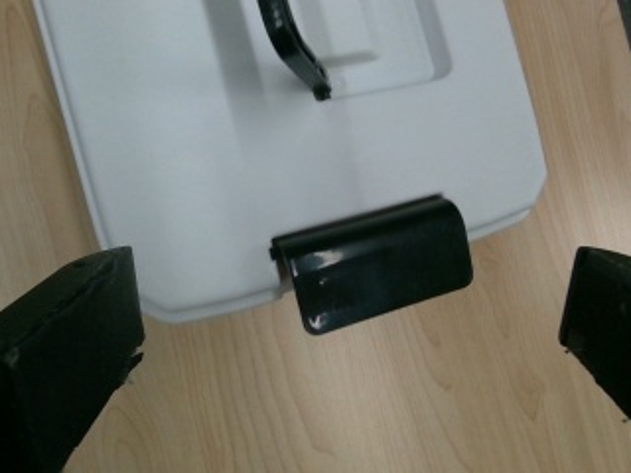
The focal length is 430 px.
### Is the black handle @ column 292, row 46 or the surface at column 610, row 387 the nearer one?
the surface at column 610, row 387

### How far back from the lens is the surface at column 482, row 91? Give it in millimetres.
172 millimetres

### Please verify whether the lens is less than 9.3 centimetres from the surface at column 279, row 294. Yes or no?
no

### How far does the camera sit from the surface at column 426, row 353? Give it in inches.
12.3 inches

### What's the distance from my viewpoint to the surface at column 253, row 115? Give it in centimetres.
15.1 centimetres

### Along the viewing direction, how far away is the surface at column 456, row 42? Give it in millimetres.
171 millimetres

